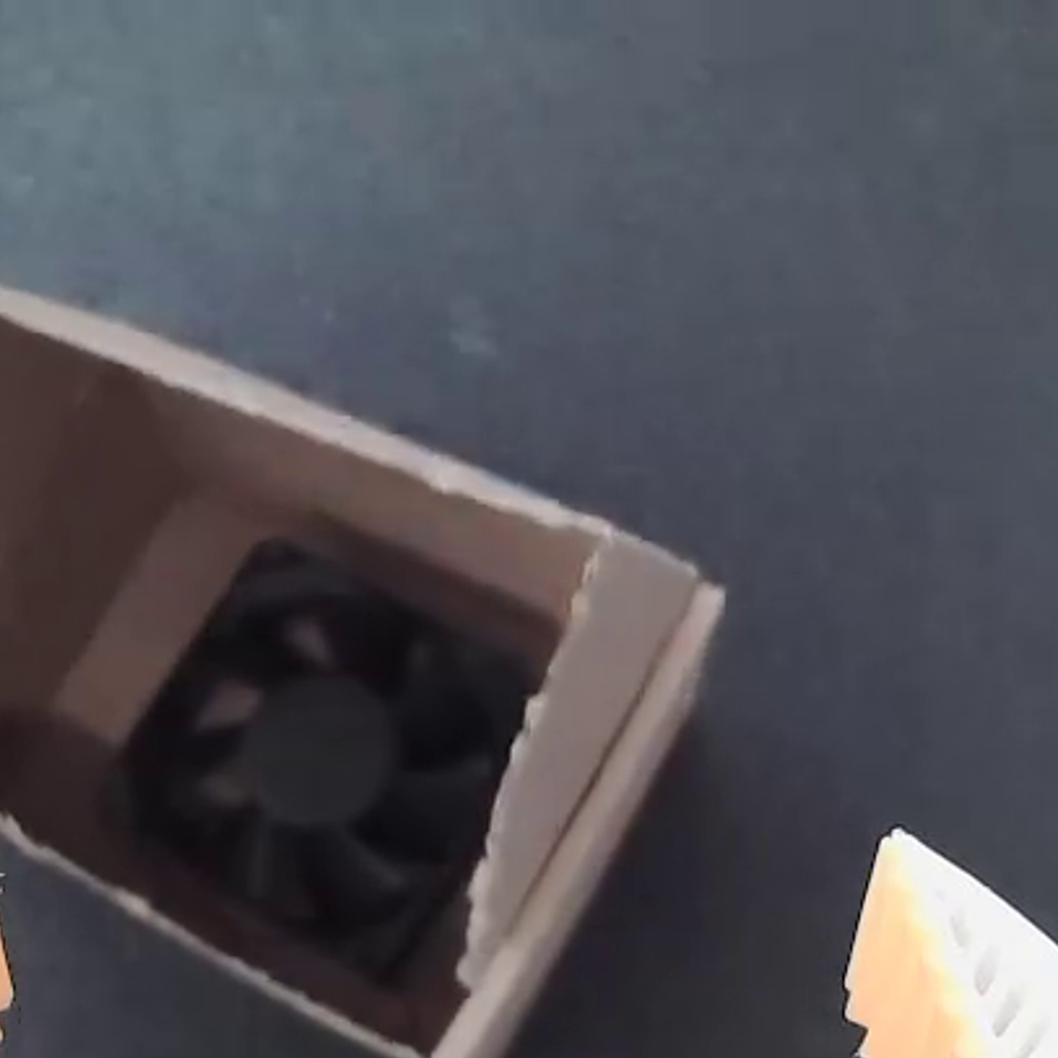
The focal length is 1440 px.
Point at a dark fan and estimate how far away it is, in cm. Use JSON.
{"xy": [321, 752], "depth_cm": 37.3}
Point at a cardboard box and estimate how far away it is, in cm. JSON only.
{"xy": [37, 487], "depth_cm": 36.2}
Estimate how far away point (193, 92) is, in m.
0.508
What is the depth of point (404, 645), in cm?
38.7
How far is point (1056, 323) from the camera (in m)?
0.437
